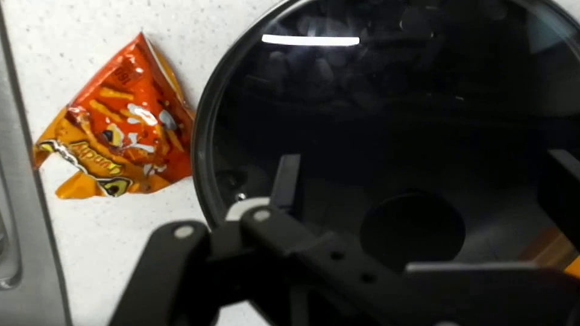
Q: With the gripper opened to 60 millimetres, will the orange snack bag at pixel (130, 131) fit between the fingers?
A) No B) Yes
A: A)
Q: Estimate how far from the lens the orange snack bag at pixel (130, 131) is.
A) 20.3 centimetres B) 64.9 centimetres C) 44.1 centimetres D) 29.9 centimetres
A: D)
